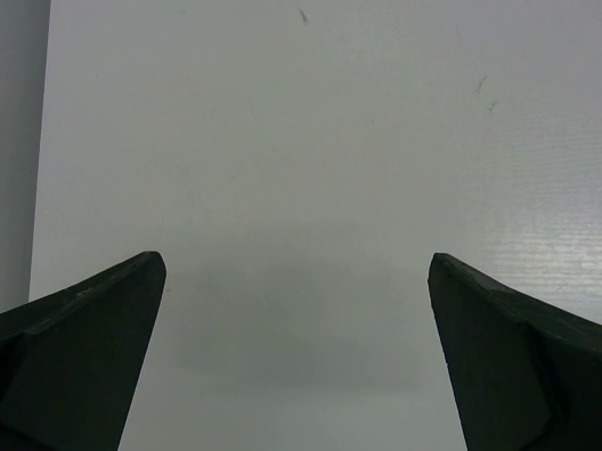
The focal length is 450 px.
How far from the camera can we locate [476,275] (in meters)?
0.118

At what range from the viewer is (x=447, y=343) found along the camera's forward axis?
13.0 centimetres

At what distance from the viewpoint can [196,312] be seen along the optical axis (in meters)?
0.321

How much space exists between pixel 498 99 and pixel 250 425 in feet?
0.881

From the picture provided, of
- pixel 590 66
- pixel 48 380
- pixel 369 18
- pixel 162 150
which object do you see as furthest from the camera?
pixel 162 150

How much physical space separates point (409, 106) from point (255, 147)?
0.111 meters

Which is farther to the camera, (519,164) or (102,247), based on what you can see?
(102,247)

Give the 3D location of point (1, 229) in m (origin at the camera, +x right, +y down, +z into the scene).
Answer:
(-0.281, 0.004, 0.420)

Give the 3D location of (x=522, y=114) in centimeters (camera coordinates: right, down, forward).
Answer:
(13.9, -6.9, 27.2)

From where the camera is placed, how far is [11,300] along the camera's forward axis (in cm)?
42.7

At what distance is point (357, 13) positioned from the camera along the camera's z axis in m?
0.309

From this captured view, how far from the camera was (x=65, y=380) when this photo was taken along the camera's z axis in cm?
9.5

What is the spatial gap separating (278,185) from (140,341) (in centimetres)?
19.2

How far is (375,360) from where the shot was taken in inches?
11.15

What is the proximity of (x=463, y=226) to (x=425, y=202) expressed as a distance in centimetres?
2.8

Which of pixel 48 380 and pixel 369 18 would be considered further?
pixel 369 18

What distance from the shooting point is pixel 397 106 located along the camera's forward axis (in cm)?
29.5

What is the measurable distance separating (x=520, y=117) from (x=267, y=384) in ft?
0.780

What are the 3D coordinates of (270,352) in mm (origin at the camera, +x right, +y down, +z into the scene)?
(-20, 86, 303)

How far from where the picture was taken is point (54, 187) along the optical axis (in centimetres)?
36.8

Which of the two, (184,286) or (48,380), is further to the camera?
(184,286)

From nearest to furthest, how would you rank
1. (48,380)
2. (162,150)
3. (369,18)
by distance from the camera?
(48,380)
(369,18)
(162,150)

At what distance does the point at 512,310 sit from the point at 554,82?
9.25 inches
